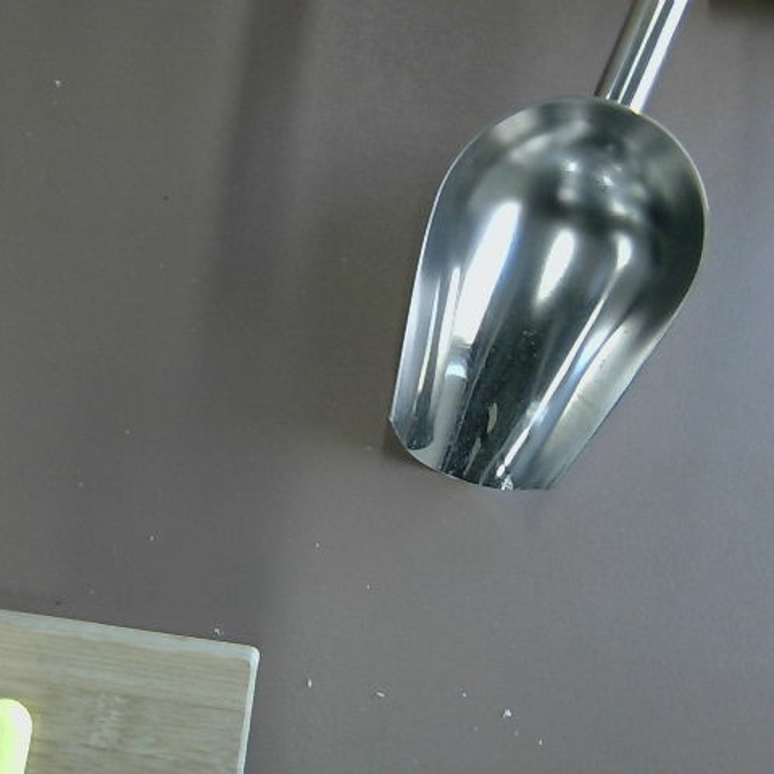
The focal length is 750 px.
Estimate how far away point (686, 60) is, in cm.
30.6
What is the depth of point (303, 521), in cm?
30.5
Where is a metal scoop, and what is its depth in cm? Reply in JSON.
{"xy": [550, 321], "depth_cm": 28.0}
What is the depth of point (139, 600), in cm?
30.4
